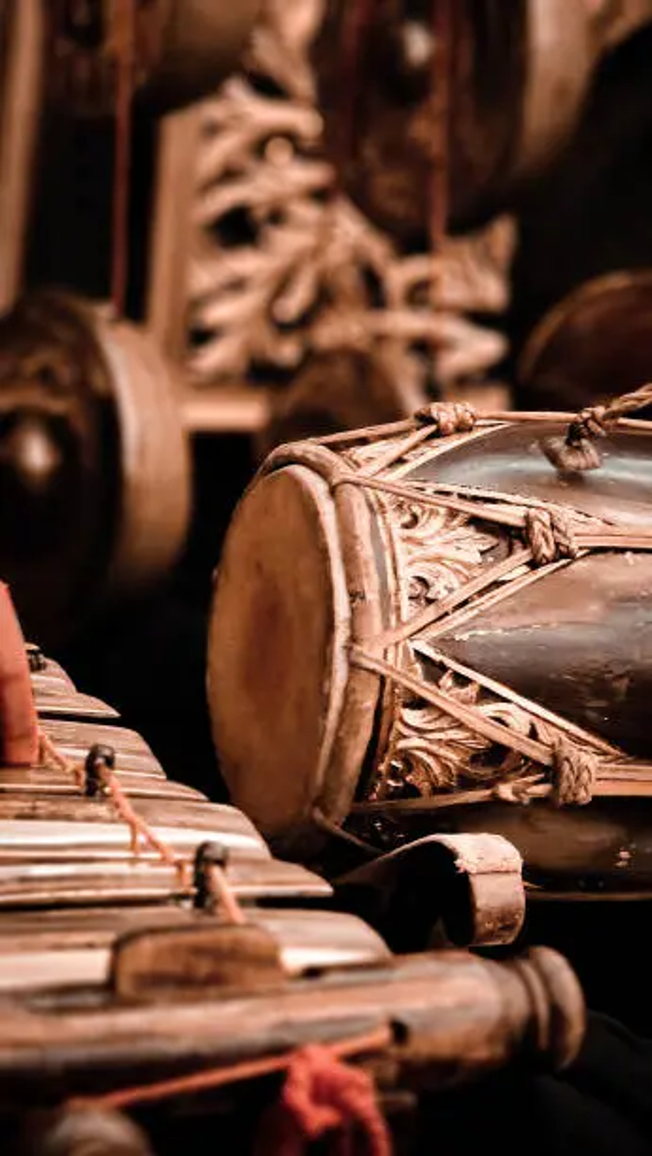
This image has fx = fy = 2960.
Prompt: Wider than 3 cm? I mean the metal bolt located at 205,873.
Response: No.

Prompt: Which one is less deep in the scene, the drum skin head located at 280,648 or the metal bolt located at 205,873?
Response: I'd say the metal bolt.

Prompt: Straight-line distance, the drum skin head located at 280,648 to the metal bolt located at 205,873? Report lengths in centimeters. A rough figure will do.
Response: The distance is about 31 cm.

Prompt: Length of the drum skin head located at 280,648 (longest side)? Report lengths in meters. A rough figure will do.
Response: around 0.22 m

